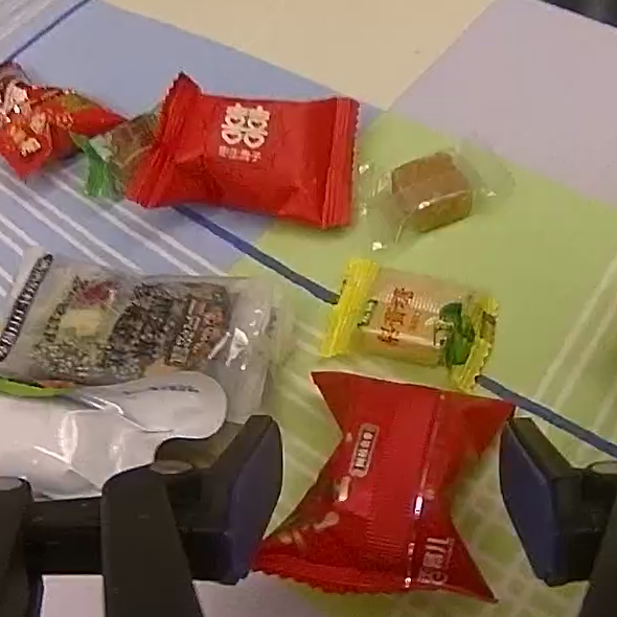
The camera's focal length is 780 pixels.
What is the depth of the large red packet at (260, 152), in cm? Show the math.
Physical size ≈ 6.5 cm
Edge pixels: (150, 138), (354, 165)
Size in pixels = √((354 − 150)² + (165 − 138)²) = 206 px
Distance = focal length × physical size / size in pixels = 780 × 6.5 / 206 = 24.6 cm
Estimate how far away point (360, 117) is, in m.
0.279
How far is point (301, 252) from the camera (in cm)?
23.8
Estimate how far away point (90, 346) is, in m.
0.192
